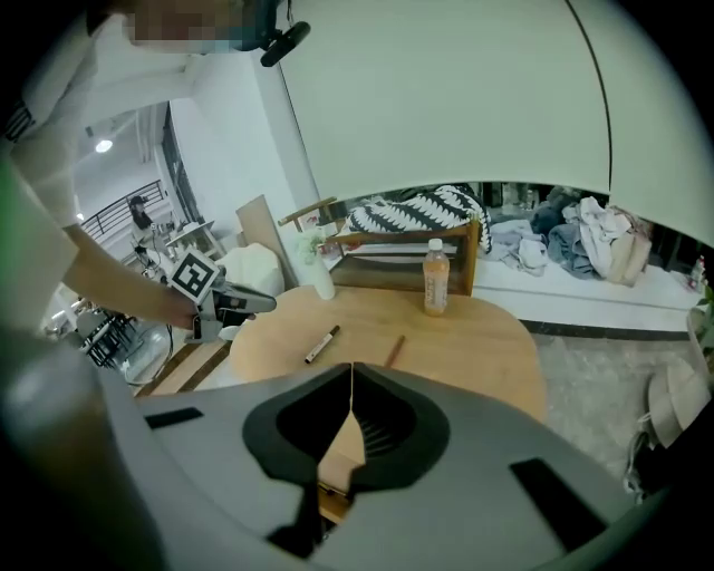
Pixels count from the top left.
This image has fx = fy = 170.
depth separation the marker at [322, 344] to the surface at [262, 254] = 37 inches
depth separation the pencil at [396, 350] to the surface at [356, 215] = 6 inches
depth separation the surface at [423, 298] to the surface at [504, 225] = 7 inches
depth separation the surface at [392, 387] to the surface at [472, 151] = 20 inches
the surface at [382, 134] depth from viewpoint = 29 inches
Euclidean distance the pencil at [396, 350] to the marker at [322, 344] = 9 inches
